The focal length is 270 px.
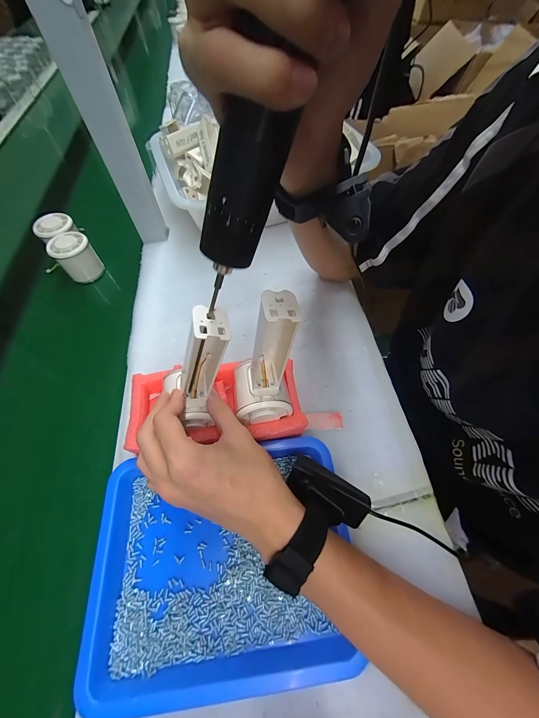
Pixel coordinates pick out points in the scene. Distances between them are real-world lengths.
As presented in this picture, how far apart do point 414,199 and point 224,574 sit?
40.1 cm

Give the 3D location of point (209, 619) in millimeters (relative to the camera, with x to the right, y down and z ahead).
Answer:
(-51, 221, 227)

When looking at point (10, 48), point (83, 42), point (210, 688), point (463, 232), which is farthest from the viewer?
point (10, 48)

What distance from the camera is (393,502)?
27.5cm

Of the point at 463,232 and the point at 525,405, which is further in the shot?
the point at 463,232

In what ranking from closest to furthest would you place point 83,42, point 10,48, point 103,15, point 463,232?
point 463,232 < point 83,42 < point 10,48 < point 103,15

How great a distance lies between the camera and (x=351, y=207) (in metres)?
0.19

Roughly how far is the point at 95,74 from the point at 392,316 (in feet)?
1.50

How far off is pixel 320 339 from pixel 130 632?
0.34 metres

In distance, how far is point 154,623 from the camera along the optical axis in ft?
0.74

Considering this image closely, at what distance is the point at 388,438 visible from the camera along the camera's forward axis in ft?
1.00

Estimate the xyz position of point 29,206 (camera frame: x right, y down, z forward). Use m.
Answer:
(-0.612, -0.389, 0.683)

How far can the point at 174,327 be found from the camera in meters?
0.39

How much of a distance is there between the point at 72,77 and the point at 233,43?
35.4 centimetres

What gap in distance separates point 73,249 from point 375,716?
0.60 metres

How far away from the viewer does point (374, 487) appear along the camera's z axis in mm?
278

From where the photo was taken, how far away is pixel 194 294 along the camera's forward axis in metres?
0.42

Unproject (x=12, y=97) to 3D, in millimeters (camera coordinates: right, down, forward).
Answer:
(-739, -751, 770)

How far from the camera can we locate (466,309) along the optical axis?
0.25 meters

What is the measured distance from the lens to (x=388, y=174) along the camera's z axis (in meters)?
0.30

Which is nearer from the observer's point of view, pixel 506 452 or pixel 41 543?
pixel 506 452

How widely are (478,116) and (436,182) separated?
1.92 inches

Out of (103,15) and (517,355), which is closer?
(517,355)
